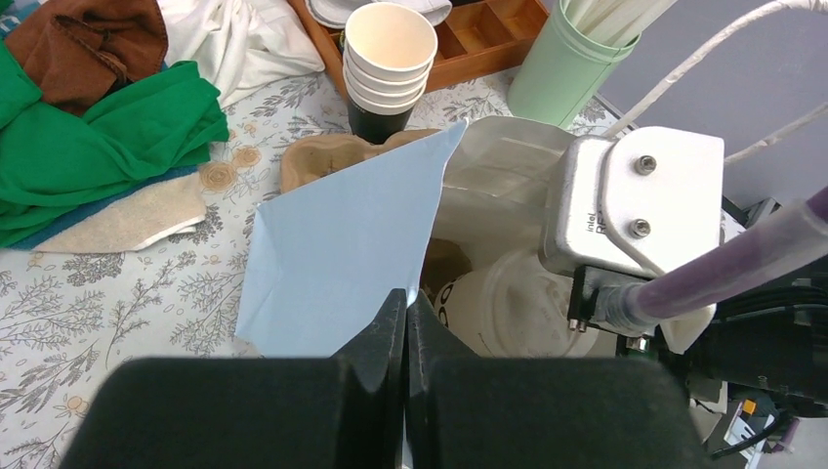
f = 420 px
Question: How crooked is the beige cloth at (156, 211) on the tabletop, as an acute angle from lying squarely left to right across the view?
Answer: 33°

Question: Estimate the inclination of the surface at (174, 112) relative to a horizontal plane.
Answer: 17°

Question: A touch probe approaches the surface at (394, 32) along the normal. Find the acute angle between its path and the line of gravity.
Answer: 11°

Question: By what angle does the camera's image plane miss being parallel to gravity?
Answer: 64°

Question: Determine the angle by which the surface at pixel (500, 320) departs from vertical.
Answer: 47°

